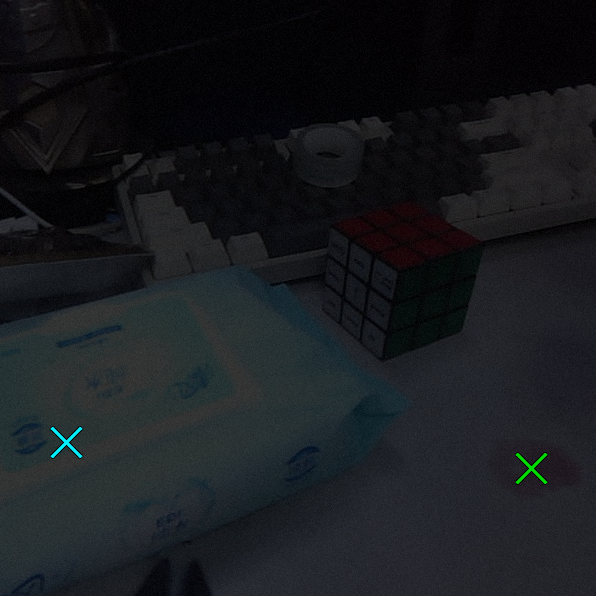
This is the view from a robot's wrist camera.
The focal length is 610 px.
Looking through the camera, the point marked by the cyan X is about 21.0 cm away.
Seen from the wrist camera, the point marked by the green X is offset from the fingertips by 13.4 cm right.
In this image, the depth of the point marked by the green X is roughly 26.3 cm.
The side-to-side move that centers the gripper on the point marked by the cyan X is 5.1 cm left.
